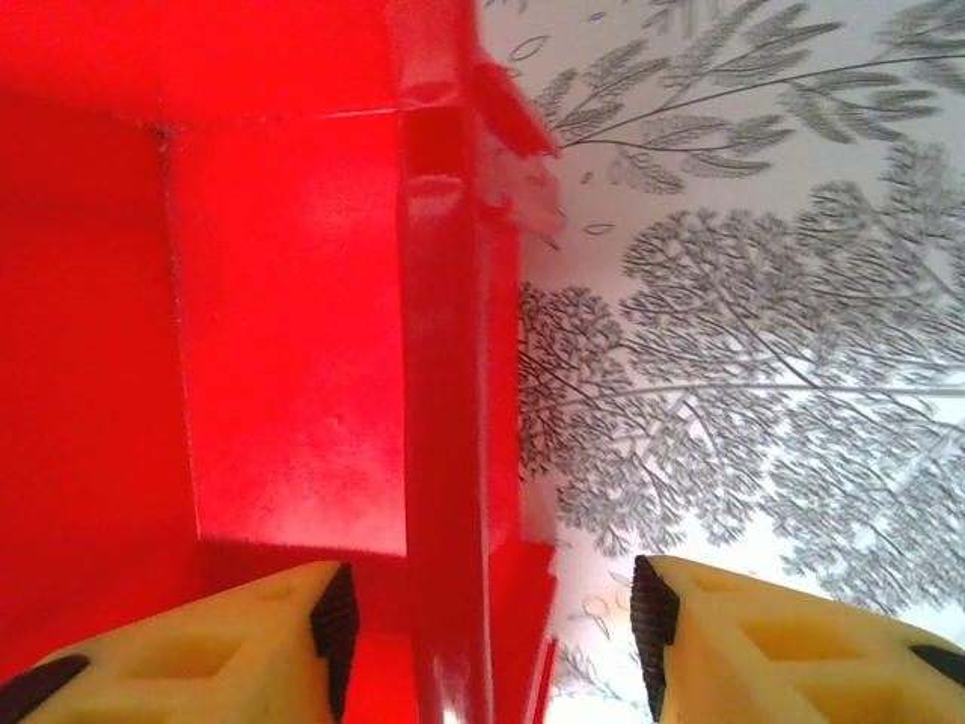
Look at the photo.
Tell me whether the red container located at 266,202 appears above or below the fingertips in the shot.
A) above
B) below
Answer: A
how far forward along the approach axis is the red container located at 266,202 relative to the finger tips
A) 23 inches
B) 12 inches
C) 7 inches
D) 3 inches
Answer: D
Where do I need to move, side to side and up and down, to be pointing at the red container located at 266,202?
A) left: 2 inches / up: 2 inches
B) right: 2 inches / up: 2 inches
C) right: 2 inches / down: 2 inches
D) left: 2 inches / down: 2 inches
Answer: A
